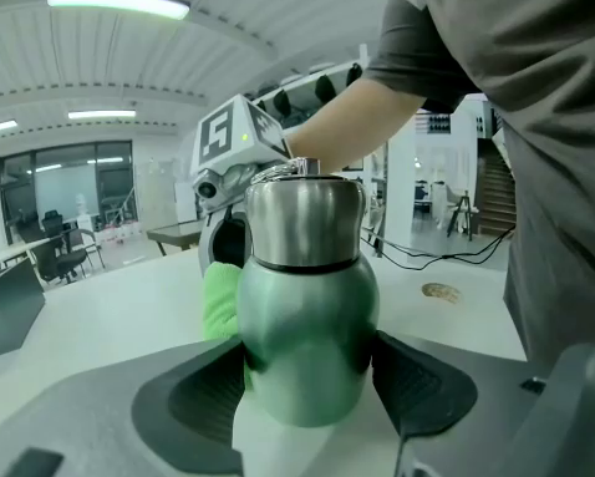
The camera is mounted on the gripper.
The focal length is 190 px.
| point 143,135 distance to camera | 372cm |
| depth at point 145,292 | 24cm |
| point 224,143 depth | 15cm |
